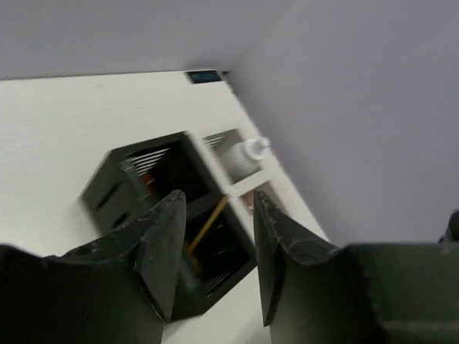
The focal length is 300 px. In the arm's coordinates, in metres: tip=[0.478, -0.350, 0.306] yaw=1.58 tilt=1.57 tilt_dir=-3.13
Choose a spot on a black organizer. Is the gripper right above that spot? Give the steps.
Black organizer: pixel (172, 171)
Going straight down, the gripper lands at: (71, 311)
Offset right in the image: about 0.052 m
Offset up in the image: about 0.162 m
Image right, in the arm's axes = (cos(yaw), sin(yaw)) = (cos(1.58), sin(1.58)) = (-0.009, 1.000)
Image up, in the arm's axes = (-sin(yaw), cos(yaw)) = (-1.000, -0.009)
Move = offset right * image right + offset up * image up = 0.052 * (-0.009, 1.000) + 0.162 * (-1.000, -0.009) = (-0.162, 0.051) m
Goal = tip + move = (0.478, -0.350) + (-0.162, 0.051) = (0.316, -0.299) m
Length of the move = sqrt((-0.162)^2 + 0.051^2) = 0.170 m
Lined up (within 0.02 m)? 0.170 >= 0.02, so no
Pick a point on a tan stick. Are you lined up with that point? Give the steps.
Tan stick: pixel (221, 206)
Going straight down, the gripper lands at: (71, 311)
Offset right in the image: about 0.101 m
Offset up in the image: about 0.104 m
Image right, in the arm's axes = (cos(yaw), sin(yaw)) = (cos(1.58), sin(1.58)) = (-0.009, 1.000)
Image up, in the arm's axes = (-sin(yaw), cos(yaw)) = (-1.000, -0.009)
Move = offset right * image right + offset up * image up = 0.101 * (-0.009, 1.000) + 0.104 * (-1.000, -0.009) = (-0.105, 0.100) m
Goal = tip + move = (0.478, -0.350) + (-0.105, 0.100) = (0.373, -0.250) m
Length of the move = sqrt((-0.105)^2 + 0.100^2) = 0.145 m
Lined up (within 0.02 m)? 0.145 >= 0.02, so no
